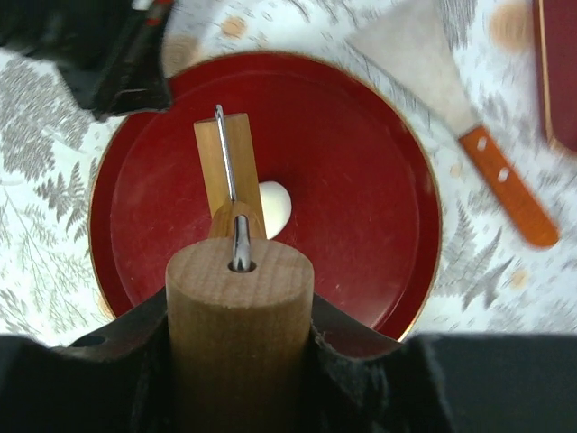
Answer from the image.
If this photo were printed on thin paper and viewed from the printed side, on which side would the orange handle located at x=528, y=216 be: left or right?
right
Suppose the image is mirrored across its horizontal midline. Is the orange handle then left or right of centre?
right
